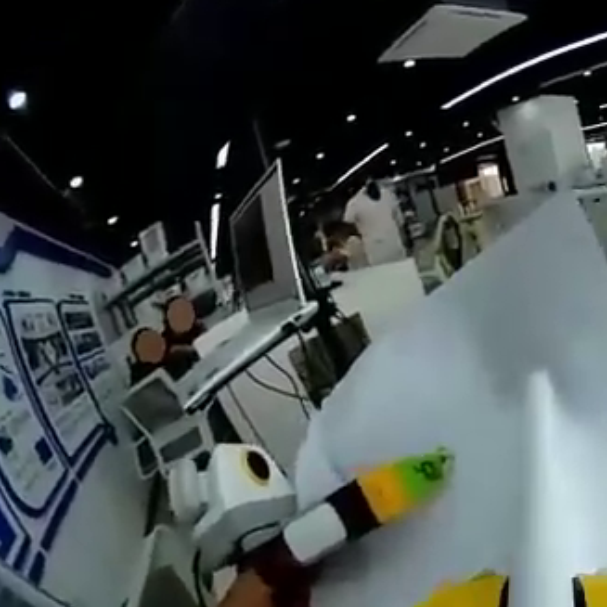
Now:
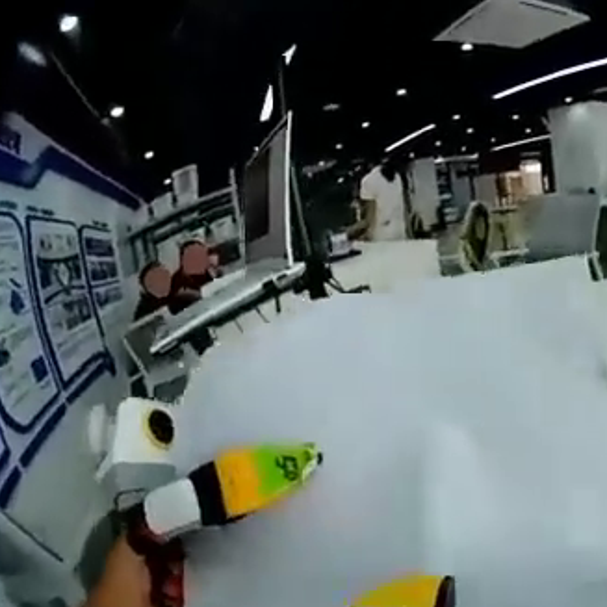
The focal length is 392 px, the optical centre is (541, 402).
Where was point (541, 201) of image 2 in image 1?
[505, 203]
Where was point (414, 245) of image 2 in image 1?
[393, 267]
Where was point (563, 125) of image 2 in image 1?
[514, 124]
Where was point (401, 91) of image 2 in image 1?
[352, 117]
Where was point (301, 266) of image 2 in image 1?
[314, 304]
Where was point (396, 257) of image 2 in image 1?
[378, 280]
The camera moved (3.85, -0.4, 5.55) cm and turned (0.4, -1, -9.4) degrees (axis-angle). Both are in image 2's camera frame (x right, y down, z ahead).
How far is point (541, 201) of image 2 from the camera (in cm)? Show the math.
In image 1: (505, 203)
Lens distortion: too large to triangulate
Depth ≈ 226.2 cm
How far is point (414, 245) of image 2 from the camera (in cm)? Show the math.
In image 1: (393, 267)
Lens distortion: too large to triangulate
Depth ≈ 178.7 cm
